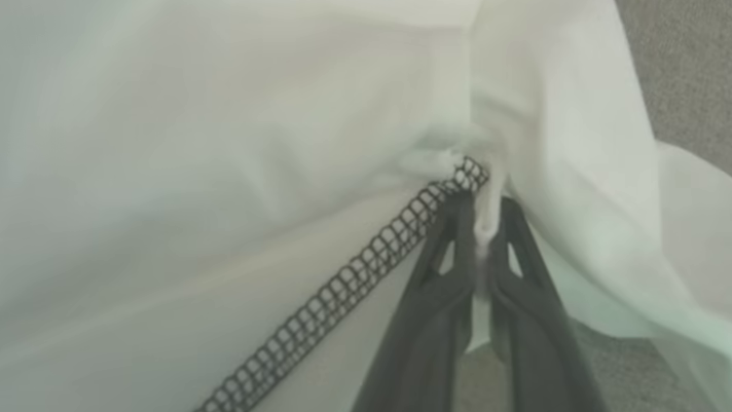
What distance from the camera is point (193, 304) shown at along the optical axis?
0.121 meters

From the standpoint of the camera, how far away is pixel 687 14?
144 mm

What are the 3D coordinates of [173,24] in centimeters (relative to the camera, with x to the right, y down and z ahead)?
(-4.2, -4.1, 11.9)

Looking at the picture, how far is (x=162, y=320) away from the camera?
120 millimetres

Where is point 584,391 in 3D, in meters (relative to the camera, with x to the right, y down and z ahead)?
(0.027, 0.024, 0.061)

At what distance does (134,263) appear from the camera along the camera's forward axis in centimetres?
12.1

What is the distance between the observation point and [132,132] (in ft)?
0.384

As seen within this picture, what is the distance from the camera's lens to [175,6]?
4.67 inches

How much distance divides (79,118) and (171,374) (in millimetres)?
58

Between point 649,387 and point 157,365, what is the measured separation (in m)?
0.121

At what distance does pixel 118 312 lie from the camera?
12.0 centimetres

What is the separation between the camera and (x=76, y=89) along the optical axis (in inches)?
4.66

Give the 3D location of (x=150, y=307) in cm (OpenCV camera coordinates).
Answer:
(-4.5, 2.2, 12.1)

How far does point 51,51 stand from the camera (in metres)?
0.118
